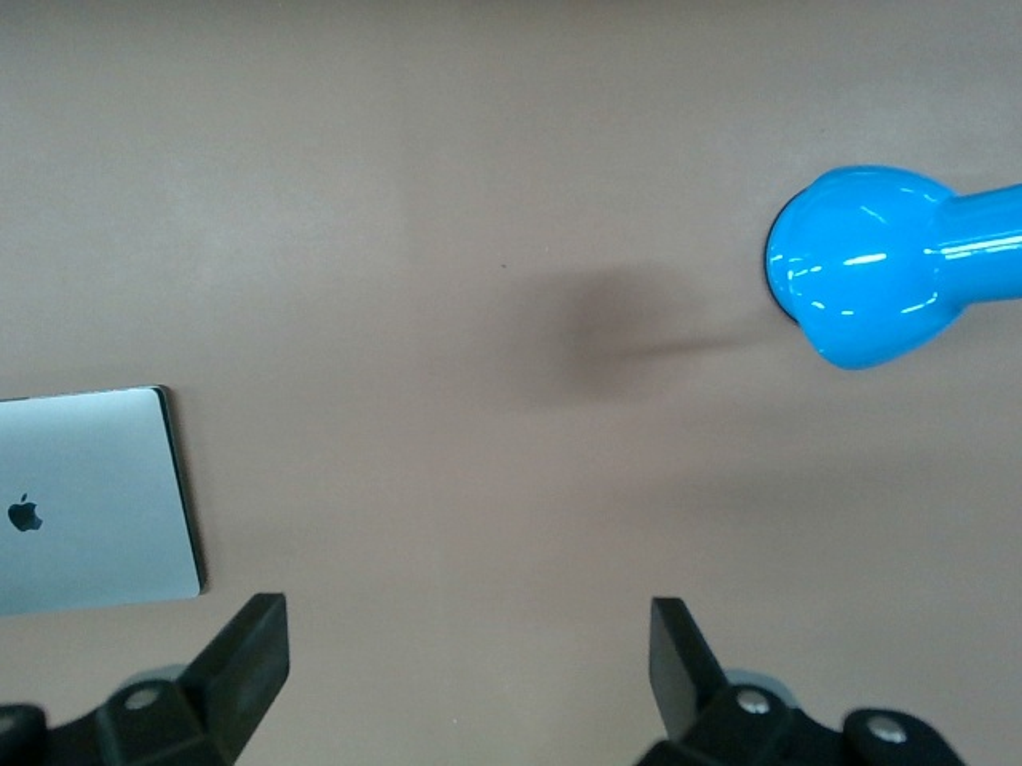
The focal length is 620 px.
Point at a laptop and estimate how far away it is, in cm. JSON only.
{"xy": [98, 533], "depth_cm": 59.0}
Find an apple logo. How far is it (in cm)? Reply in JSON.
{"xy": [23, 517], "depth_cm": 58.7}
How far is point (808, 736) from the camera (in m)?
0.101
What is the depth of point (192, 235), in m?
0.556
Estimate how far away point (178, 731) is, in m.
0.097
